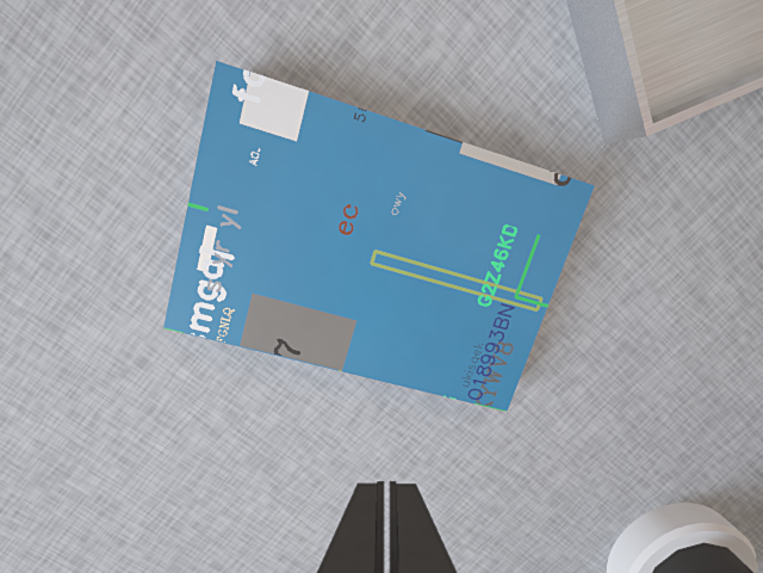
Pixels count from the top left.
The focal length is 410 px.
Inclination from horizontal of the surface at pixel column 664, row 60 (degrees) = 0
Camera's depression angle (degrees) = 77
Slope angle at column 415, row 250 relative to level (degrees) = 0
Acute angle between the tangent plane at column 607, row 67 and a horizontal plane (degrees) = 90
